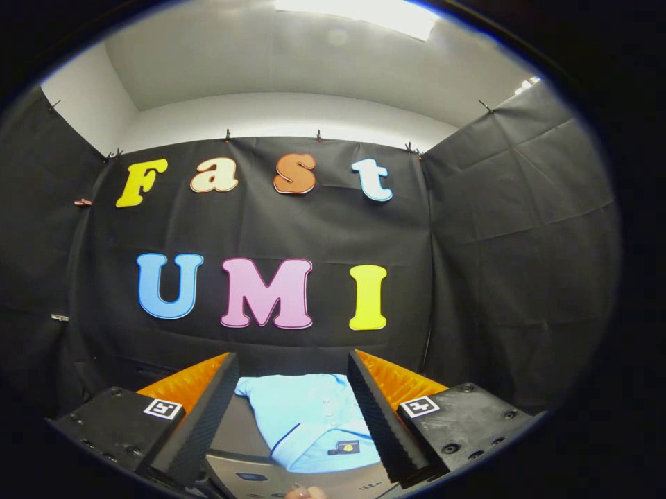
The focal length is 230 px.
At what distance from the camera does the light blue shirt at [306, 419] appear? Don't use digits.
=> Two hundred sixty-nine millimetres.
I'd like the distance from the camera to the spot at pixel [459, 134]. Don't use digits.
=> Nine hundred thirty-five millimetres.
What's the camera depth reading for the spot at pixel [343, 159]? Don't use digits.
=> One thousand eighty-five millimetres.
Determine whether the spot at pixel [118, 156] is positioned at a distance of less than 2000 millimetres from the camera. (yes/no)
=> Yes.
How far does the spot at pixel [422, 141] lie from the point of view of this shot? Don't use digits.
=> One thousand nine hundred two millimetres.
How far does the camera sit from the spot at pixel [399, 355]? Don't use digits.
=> Eight hundred thirty-five millimetres.
